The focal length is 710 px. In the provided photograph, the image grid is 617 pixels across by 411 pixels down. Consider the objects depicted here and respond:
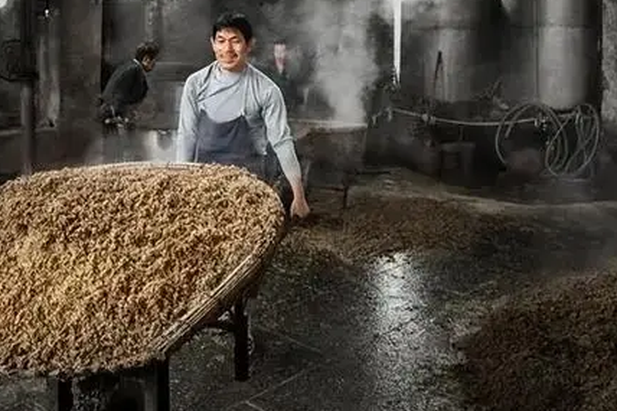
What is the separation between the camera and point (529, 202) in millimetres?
10918

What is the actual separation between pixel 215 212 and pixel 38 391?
6.27 ft

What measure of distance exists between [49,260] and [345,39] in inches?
450

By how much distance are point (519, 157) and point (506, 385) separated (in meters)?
9.80

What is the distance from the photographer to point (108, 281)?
108 inches

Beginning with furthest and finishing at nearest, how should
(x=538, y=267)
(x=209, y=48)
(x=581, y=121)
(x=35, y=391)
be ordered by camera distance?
(x=209, y=48) > (x=581, y=121) > (x=538, y=267) > (x=35, y=391)

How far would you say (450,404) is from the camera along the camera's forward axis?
414 cm

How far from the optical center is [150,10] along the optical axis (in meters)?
15.5

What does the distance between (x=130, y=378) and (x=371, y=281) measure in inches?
134

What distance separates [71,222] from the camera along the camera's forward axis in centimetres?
297

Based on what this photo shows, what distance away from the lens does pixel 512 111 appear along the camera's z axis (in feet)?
42.3

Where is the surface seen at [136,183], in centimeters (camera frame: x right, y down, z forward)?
(-81, -10, 326)

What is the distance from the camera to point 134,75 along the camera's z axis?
29.3ft

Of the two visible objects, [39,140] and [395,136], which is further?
[395,136]

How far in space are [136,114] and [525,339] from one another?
802 cm

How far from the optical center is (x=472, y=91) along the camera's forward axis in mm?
14764

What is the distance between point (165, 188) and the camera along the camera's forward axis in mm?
3269

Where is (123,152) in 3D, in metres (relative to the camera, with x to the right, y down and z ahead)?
(-2.56, -0.74, 9.60)

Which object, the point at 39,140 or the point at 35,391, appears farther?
the point at 39,140

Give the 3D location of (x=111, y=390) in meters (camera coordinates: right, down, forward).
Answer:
(-0.79, 0.74, 2.80)

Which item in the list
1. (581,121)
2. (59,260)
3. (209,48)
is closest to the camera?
(59,260)

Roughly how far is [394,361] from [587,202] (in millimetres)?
6763

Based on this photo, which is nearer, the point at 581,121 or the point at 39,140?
the point at 39,140
